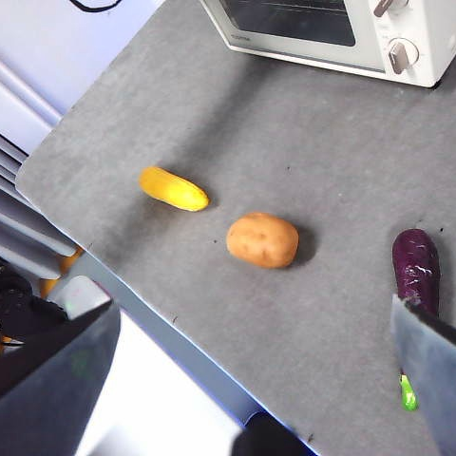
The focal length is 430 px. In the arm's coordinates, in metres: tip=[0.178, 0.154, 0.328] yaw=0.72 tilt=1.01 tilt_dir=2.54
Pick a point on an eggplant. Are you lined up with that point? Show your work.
Eggplant: pixel (416, 271)
Going straight down, the gripper lands at: (385, 444)
Gap right in the image ≈ 0.056 m
Gap up in the image ≈ 0.136 m
Image right, in the arm's axes = (cos(yaw), sin(yaw)) = (cos(0.72), sin(0.72)) = (0.752, 0.659)
Image up, in the arm's axes = (-sin(yaw), cos(yaw)) = (-0.659, 0.752)
Move = gap right × image right + gap up × image up = 0.056 × (0.752, 0.659) + 0.136 × (-0.659, 0.752) = (-0.048, 0.139) m
New position = tip + move = (0.178, 0.154) + (-0.048, 0.139) = (0.130, 0.293) m
Length of the move = √((-0.048)² + 0.139²) = 0.147 m
Lined up (within 0.02 m)? 0.147 ≥ 0.02, so no
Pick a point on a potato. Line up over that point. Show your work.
Potato: pixel (261, 240)
Going straight down, the gripper lands at: (385, 444)
Gap right in the image ≈ -0.097 m
Gap up in the image ≈ 0.198 m
Image right, in the arm's axes = (cos(yaw), sin(yaw)) = (cos(0.72), sin(0.72)) = (0.752, 0.659)
Image up, in the arm's axes = (-sin(yaw), cos(yaw)) = (-0.659, 0.752)
Move = gap right × image right + gap up × image up = -0.097 × (0.752, 0.659) + 0.198 × (-0.659, 0.752) = (-0.203, 0.085) m
New position = tip + move = (0.178, 0.154) + (-0.203, 0.085) = (-0.025, 0.239) m
Length of the move = √((-0.203)² + 0.085²) = 0.220 m
Lined up to begin with (within 0.02 m)? 0.220 ≥ 0.02, so no
